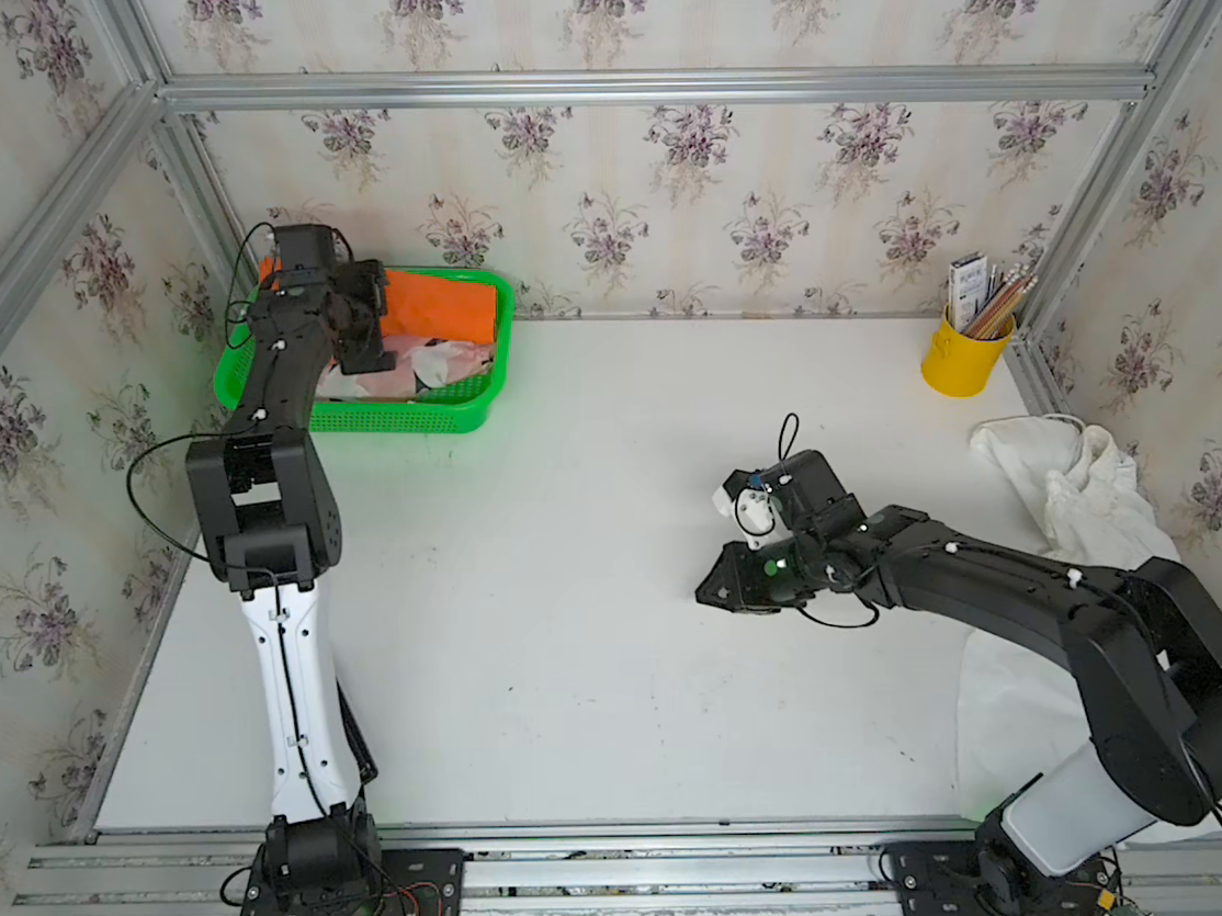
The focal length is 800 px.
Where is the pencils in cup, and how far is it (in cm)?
(984, 297), 109.2 cm
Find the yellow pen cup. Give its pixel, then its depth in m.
(957, 364), 1.119 m
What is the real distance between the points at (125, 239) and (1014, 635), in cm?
97.9
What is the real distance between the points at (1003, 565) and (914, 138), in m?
0.684
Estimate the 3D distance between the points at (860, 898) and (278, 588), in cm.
60.3
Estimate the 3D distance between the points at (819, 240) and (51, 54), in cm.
94.8
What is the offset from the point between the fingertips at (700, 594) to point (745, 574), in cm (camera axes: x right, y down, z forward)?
3.6, -4.2, -9.1
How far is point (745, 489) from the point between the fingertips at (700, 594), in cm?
13.4
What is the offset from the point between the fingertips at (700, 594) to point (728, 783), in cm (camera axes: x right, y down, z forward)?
2.3, 18.0, -6.0
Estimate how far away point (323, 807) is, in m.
0.648
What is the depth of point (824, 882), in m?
0.767
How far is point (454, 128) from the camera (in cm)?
104.7
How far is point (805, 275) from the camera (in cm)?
122.2
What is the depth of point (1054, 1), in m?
0.920
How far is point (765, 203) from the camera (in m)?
1.139
